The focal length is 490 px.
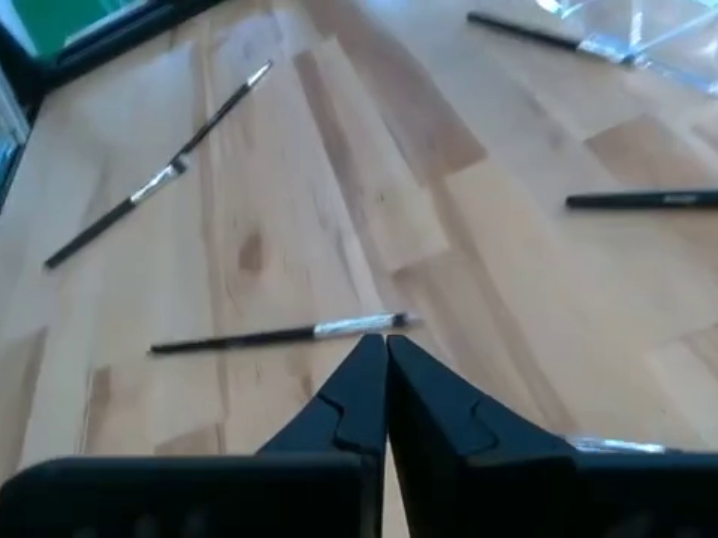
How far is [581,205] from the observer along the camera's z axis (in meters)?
0.238

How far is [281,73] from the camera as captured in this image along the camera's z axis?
423 mm

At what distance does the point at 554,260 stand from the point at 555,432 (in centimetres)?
8.0

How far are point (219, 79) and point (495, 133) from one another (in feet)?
0.959

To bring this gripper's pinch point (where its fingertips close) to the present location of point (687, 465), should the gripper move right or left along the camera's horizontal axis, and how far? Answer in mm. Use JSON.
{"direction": "right", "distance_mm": 17}

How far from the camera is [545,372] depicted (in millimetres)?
197

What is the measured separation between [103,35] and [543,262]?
62.9cm

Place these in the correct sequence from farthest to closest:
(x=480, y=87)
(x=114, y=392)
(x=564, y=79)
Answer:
(x=480, y=87) → (x=564, y=79) → (x=114, y=392)

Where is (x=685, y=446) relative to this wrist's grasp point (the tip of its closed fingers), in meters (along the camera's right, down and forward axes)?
(0.104, 0.042, 0.057)

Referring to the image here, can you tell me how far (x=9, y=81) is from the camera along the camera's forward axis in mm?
566

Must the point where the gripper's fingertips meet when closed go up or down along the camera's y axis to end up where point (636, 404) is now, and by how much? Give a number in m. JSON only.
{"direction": "down", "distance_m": 0.031}

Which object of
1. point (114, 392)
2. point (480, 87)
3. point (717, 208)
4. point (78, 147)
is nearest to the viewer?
point (717, 208)

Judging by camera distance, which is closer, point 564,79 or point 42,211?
point 564,79

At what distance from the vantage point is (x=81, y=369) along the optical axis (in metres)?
0.286

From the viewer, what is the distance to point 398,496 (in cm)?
18.7

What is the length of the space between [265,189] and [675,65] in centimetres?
25.5

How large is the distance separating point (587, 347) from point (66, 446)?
265 millimetres

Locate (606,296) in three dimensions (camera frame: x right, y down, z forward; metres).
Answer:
(0.105, 0.012, 0.207)

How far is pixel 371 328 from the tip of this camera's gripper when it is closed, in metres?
0.127

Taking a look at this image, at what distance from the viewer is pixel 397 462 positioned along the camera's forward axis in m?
0.092

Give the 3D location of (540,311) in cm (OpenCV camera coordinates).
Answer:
(7.9, 1.9, 21.4)

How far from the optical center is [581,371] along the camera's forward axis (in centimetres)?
19.3

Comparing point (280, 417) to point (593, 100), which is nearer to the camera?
point (280, 417)

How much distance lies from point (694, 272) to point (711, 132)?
8.6 cm

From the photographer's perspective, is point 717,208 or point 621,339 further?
point 717,208

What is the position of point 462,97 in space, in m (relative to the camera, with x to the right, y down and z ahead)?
(0.068, -0.112, 0.319)

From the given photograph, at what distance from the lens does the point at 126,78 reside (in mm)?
544
